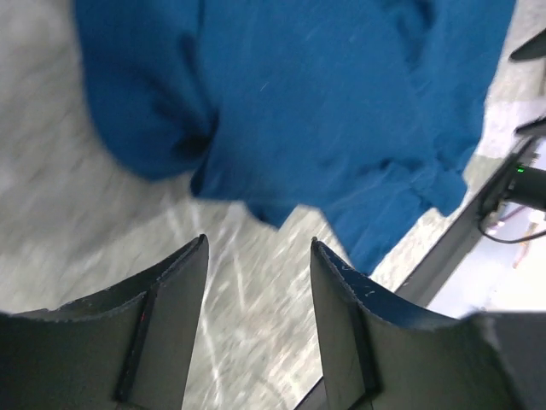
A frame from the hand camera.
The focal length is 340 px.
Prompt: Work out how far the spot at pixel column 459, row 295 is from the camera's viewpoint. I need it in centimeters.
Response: ~62.9 cm

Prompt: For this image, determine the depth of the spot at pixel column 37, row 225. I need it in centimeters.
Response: ~13.3 cm

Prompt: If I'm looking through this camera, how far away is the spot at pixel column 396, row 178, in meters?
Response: ~0.253 m

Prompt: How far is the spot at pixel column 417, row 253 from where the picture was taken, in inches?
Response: ~16.4 in

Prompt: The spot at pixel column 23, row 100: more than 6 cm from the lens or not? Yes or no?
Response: yes

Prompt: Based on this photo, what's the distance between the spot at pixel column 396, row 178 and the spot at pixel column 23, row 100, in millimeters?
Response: ~228 mm

